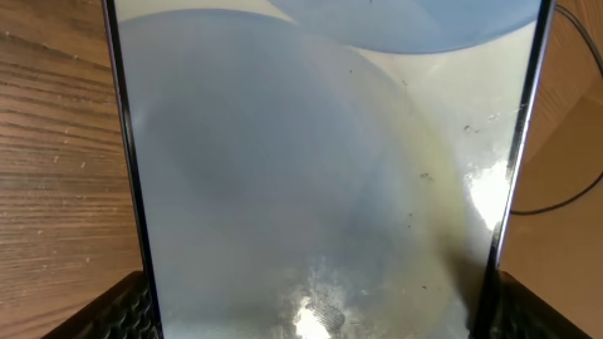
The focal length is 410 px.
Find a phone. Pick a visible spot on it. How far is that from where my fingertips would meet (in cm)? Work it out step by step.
Where the fingertips would meet: pixel (298, 295), depth ≈ 9.5 cm
Phone: pixel (328, 45), depth ≈ 7.2 cm
Ahead = object depth - fingertip depth = 7.2 - 9.5 = -2.3 cm
Right of the fingertips ≈ 0.5 cm
Down from the fingertips ≈ -5.2 cm
Distance = sqrt(ahead^2 + right^2 + down^2) = sqrt((-2.3)^2 + 0.5^2 + (-5.2)^2) = 5.7 cm
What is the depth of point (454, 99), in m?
0.07
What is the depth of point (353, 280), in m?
0.09
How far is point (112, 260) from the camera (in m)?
0.24
